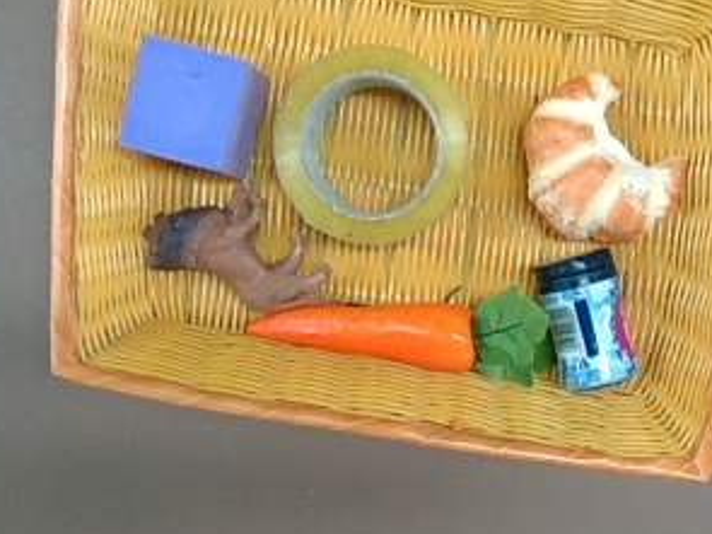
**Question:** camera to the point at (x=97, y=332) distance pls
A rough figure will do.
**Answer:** 58 cm

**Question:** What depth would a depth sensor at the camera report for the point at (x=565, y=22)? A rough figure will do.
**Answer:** 56 cm

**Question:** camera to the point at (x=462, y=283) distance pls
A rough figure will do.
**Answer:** 59 cm

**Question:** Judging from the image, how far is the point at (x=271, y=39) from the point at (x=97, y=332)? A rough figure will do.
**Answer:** 20 cm

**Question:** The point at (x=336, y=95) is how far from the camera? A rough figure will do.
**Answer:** 57 cm

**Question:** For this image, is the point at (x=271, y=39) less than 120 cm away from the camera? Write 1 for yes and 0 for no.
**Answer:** 1

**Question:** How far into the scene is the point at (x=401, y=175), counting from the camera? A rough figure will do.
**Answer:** 59 cm

